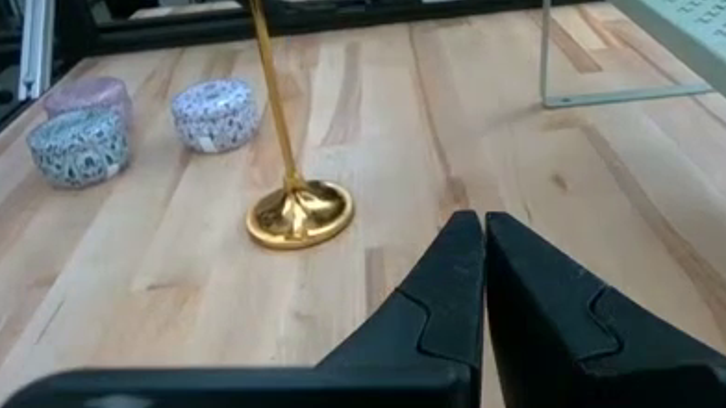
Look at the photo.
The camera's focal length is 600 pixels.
which way does the squat round holder at pixel <78, 143> need to move to get to the patterned lilac holder at pixel <213, 110>? left or right? right
Given a maximum jaw aperture of 9.1 cm, is the patterned lilac holder at pixel <213, 110> too wide to be grasped between the jaws? Return a boolean. false
